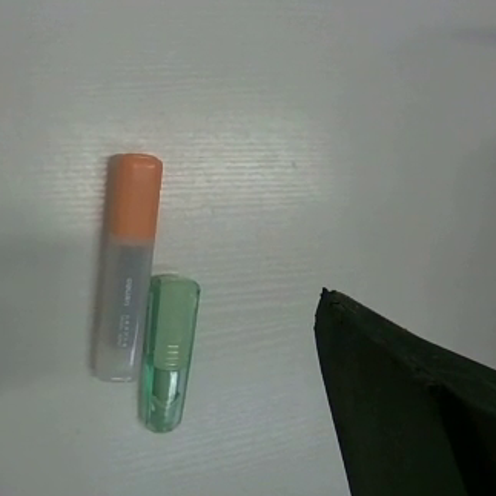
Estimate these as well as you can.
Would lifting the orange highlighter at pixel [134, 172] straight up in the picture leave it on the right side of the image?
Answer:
no
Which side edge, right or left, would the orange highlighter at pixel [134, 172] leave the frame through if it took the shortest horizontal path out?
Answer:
left
